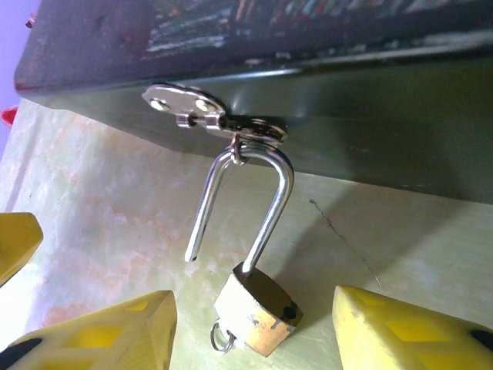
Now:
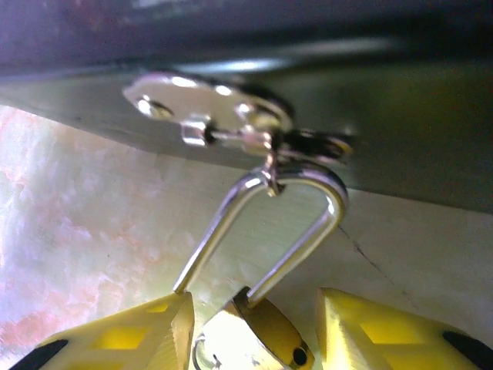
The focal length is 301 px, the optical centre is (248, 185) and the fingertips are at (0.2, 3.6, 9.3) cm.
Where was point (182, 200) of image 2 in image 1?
[199, 189]
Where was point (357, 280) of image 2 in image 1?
[329, 250]
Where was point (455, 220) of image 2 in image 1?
[404, 200]
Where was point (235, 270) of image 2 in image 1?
[237, 245]
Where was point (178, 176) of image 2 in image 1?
[197, 171]
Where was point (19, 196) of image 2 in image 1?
[72, 189]
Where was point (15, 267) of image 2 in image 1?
[66, 247]
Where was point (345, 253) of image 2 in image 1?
[320, 229]
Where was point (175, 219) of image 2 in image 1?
[192, 205]
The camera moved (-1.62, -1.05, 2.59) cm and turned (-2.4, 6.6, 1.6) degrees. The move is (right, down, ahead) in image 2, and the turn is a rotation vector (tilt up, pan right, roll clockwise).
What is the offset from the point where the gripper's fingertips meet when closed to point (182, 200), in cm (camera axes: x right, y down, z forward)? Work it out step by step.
Match in image 1: (199, 189)
Lens distortion: small
With the camera's turn undone = (199, 189) rotated by (2.4, -6.6, -1.6) degrees = (163, 178)
Parallax in y = 178 - 200 = -22 px
Pixels from centre = 178 - 185 = -7 px
Depth = (focal length * move down - pixels from centre * move ahead) / parallax = (301 * (-1.05) - (-7) * 2.59) / (-22) = (-316.05 - (-18.13)) / (-22) = -297.92 / (-22) = 13.5 cm
Right of the camera = (x - centre x) * depth / focal length = (182 - 248) * 13.5 / 301 = -3.0 cm
Down from the camera = (y - centre y) * depth / focal length = (200 - 185) * 13.5 / 301 = 0.7 cm
Offset = (right, down, depth) - fingertips = (-3.0, 0.7, 13.5) - (0.2, 3.6, 9.3) = (-3.2, -2.9, 4.2) cm
Between the fingers? no
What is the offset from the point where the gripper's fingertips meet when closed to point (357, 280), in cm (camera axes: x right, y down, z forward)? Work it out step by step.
Match in image 1: (329, 250)
Lens distortion: small
With the camera's turn undone = (329, 250) rotated by (2.4, -6.6, -1.6) degrees = (294, 234)
Parallax in x = 294 - 357 = -63 px
Pixels from centre = 294 - 248 = 46 px
Depth = (focal length * move right - pixels from centre * move ahead) / parallax = (301 * (-1.62) - 46 * 2.59) / (-63) = (-487.62 - 119.14) / (-63) = -606.76 / (-63) = 9.6 cm
Right of the camera = (x - centre x) * depth / focal length = (357 - 248) * 9.6 / 301 = 3.5 cm
Down from the camera = (y - centre y) * depth / focal length = (280 - 185) * 9.6 / 301 = 3.0 cm
Offset = (right, down, depth) - fingertips = (3.5, 3.0, 9.6) - (0.2, 3.6, 9.3) = (3.3, -0.6, 0.3) cm
Between the fingers? maybe
